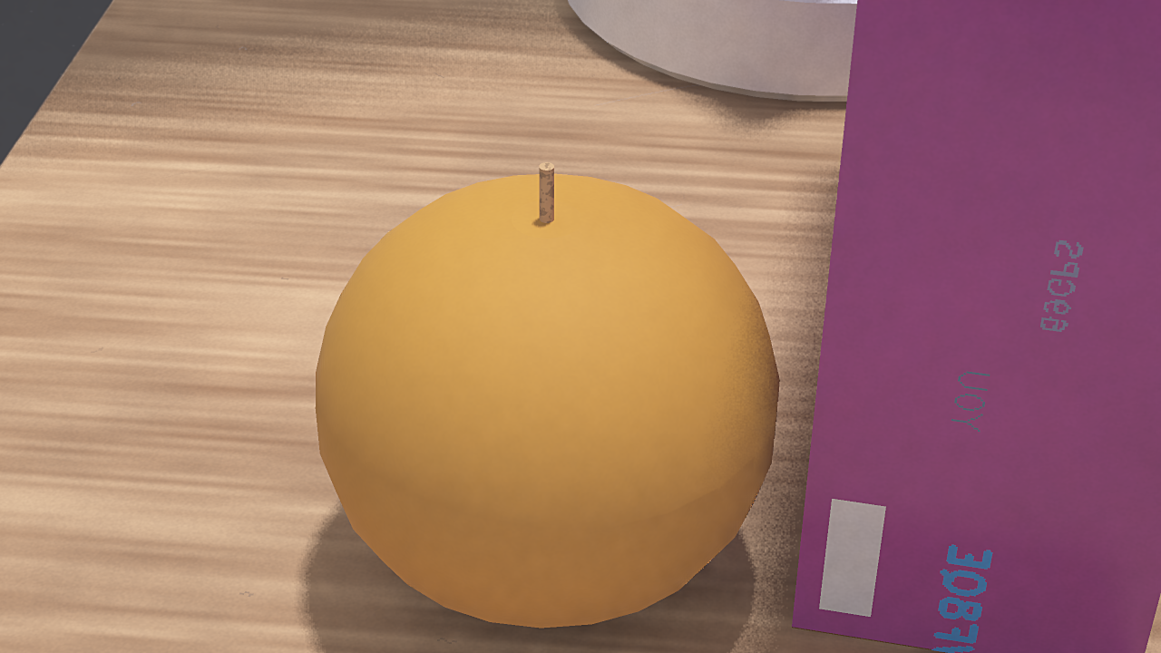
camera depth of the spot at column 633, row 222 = 30.9 centimeters
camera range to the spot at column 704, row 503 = 30.2 centimeters
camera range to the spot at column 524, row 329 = 29.1 centimeters
